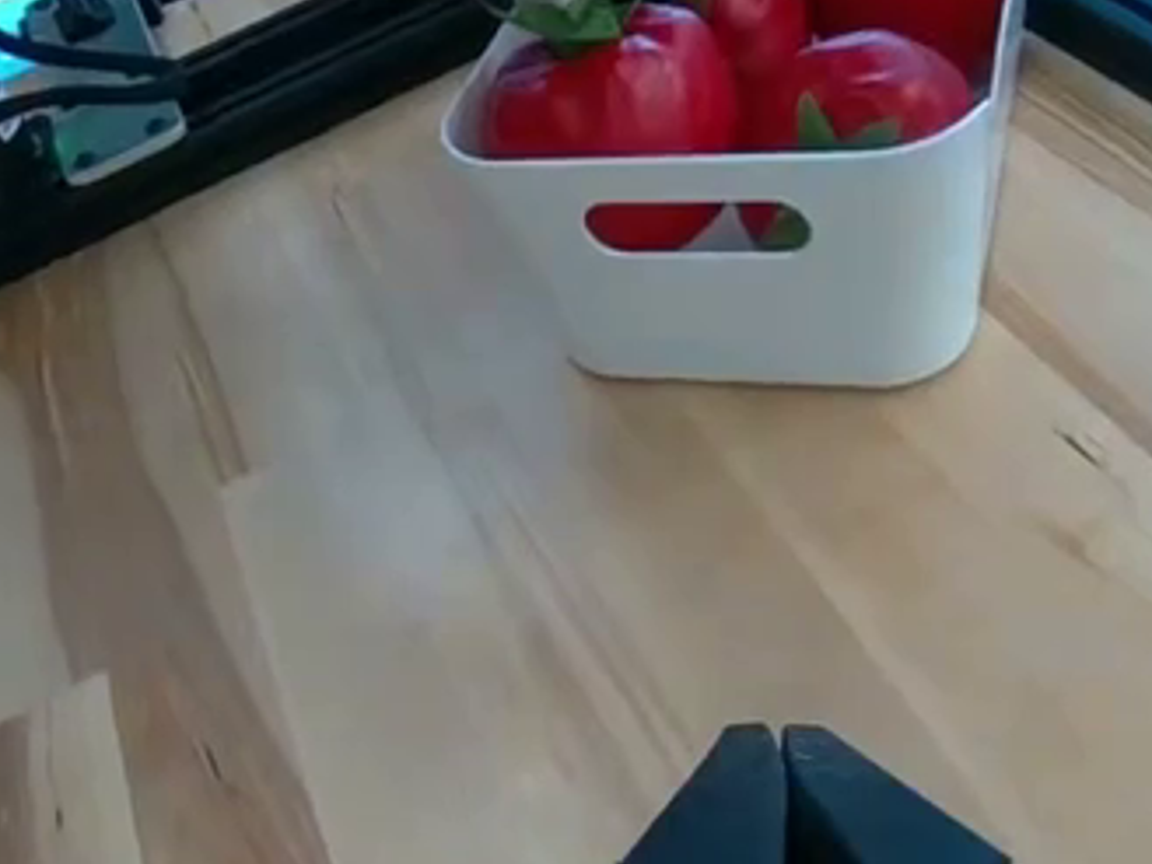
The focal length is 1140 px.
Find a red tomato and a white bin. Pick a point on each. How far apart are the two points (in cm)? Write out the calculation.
Red tomato: at (740, 19), depth ≈ 31.5 cm
White bin: at (849, 313), depth ≈ 29.6 cm
Offset in the image plane ≈ 9.1 cm
Depth offset = 31.5 - 29.6 = 1.9 cm
Distance = √(offset in the image plane² + depth offset²) = √(9.1² + 1.9²) = 9.3 cm
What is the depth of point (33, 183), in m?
0.437
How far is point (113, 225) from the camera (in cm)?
45.1
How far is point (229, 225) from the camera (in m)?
0.438
